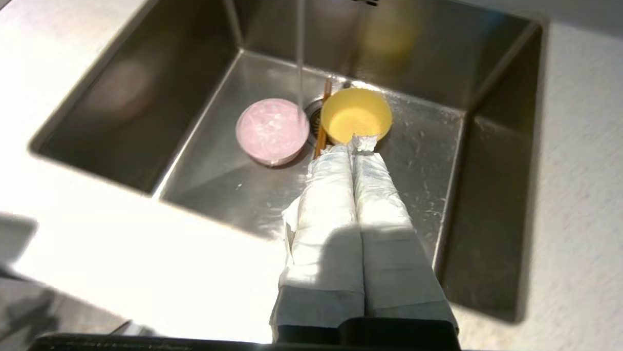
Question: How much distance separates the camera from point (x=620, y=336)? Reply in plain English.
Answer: I'd say 25.8 centimeters.

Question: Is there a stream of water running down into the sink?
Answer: Yes, there is.

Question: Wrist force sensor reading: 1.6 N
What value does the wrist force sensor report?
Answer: 1.6 N

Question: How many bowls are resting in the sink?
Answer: There are two bowls in the sink.

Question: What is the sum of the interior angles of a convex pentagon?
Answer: The interior angles of a convex pentagon sum to 540 degrees.

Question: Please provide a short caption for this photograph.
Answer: A gripper with pale, wrapped fingers reaches into a metal sink holding tableware.

